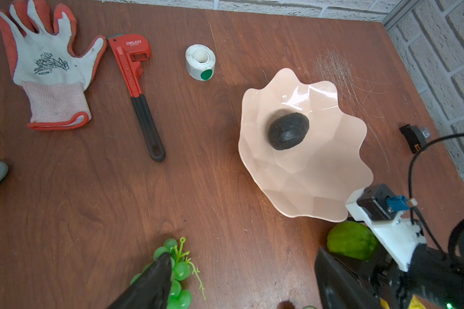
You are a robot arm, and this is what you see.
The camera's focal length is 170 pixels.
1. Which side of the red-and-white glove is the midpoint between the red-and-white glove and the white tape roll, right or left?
right
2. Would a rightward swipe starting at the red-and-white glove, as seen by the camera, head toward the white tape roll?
yes
